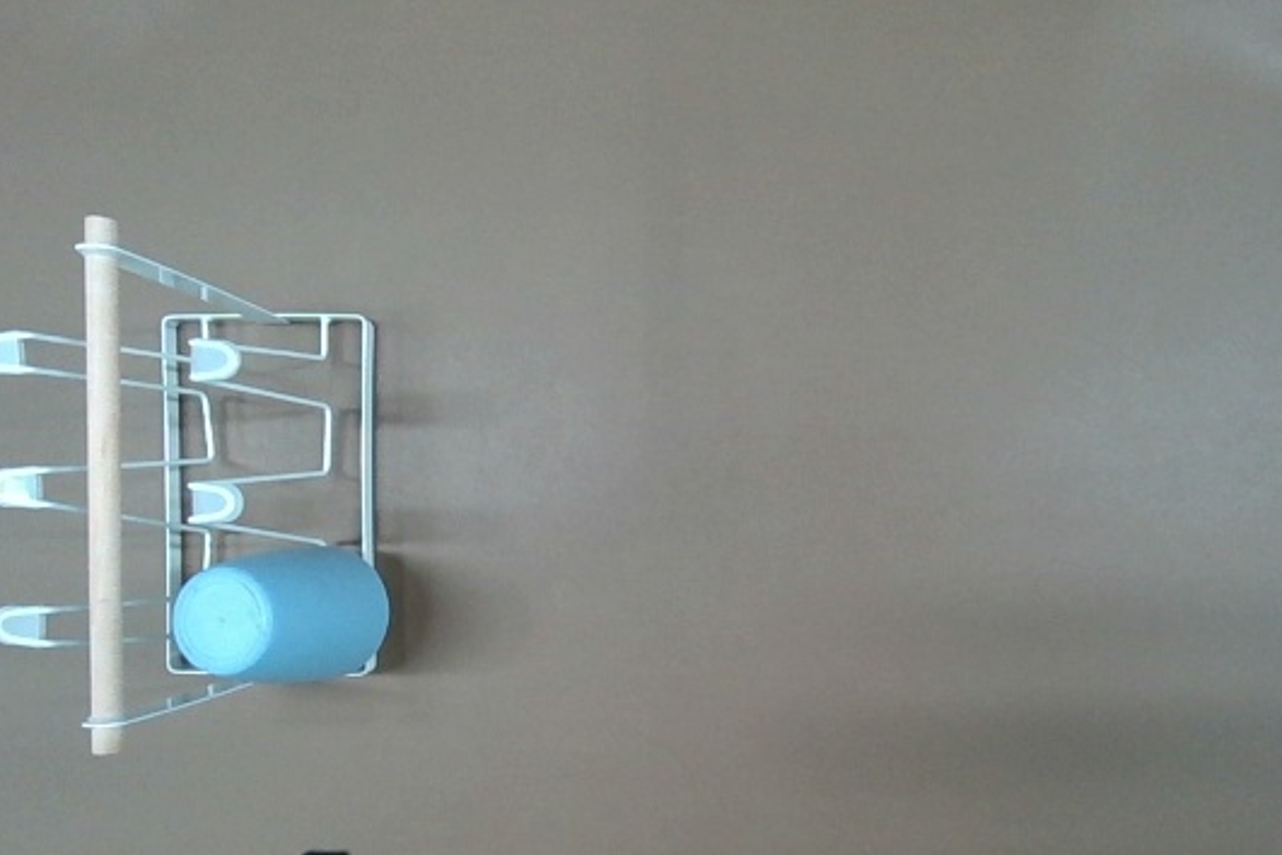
[request] Could you tell me the width of the cup? A rough figure will do.
[reply] My estimate is 7 cm.
[request] Could you figure out which of the rack and the cup is farther away?
[reply] That's the rack.
[request] What's the physical length of the cup? A rough figure will do.
[reply] Approximately 12 cm.
